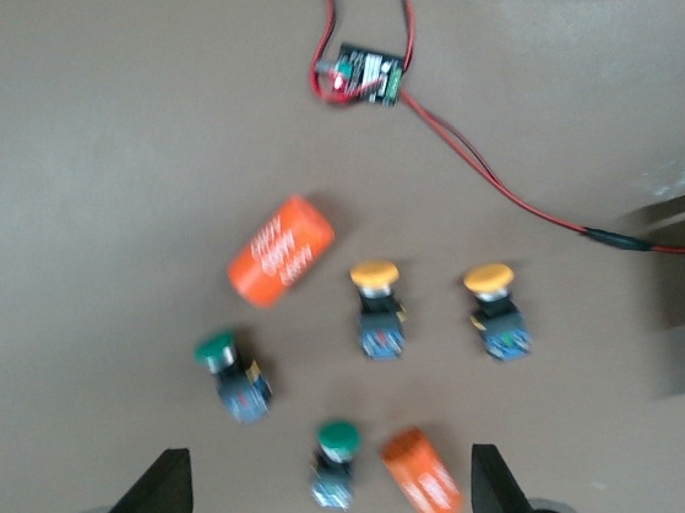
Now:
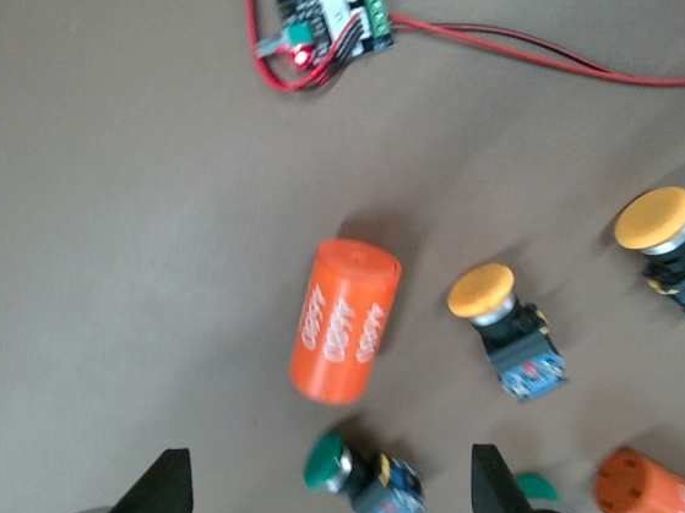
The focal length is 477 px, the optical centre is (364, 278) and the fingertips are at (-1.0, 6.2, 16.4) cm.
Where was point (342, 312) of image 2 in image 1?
[287, 241]
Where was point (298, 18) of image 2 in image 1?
[348, 62]
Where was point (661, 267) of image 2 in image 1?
[481, 311]
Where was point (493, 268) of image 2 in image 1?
[387, 263]
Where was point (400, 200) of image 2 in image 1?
[352, 196]
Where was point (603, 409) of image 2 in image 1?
[413, 394]
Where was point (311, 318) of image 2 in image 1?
[265, 235]
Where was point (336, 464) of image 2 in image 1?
[222, 353]
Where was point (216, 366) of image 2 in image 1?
[170, 247]
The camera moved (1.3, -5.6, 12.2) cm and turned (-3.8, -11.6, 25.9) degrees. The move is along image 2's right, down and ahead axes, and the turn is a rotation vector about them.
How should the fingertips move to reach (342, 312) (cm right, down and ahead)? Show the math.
Match in image 1: (287, 241)
Lens distortion: small
With the camera's turn undone = (287, 241) rotated by (3.8, 11.6, -25.9) degrees = (366, 226)
Parallax in y = 226 - 312 = -86 px
Pixels from centre = 226 - 278 = -52 px
Depth = (focal length * move down - pixels from centre * move ahead) / parallax = (477 * (-5.6) - (-52) * 12.2) / (-86) = (-2671.2 - (-634.4)) / (-86) = -2036.8 / (-86) = 23.7 cm
Right of the camera = (x - centre x) * depth / focal length = (342 - 364) * 23.7 / 477 = -1.1 cm
Down from the camera = (y - centre y) * depth / focal length = (312 - 278) * 23.7 / 477 = 1.7 cm
From the fingertips = (right, down, depth) - fingertips = (-1.1, 1.7, 23.7) - (-1.0, 6.2, 16.4) = (-0.1, -4.5, 7.3) cm
If I closed now, would that point be between the fingertips? no
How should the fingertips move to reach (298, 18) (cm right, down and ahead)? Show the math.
Match in image 1: (348, 62)
Lens distortion: small
With the camera's turn undone = (348, 62) rotated by (3.8, 11.6, -25.9) degrees = (340, 33)
Parallax in x = 340 - 298 = 42 px
Pixels from centre = 340 - 364 = -24 px
Depth = (focal length * move right - pixels from centre * move ahead) / parallax = (477 * 1.3 - (-24) * 12.2) / 42 = (620.1 - (-292.8)) / 42 = 912.9 / 42 = 21.7 cm
Right of the camera = (x - centre x) * depth / focal length = (298 - 364) * 21.7 / 477 = -3.0 cm
Down from the camera = (y - centre y) * depth / focal length = (18 - 278) * 21.7 / 477 = -11.8 cm
From the fingertips = (right, down, depth) - fingertips = (-3.0, -11.8, 21.7) - (-1.0, 6.2, 16.4) = (-2.0, -18.0, 5.3) cm
If I closed now, would that point be between the fingertips? no
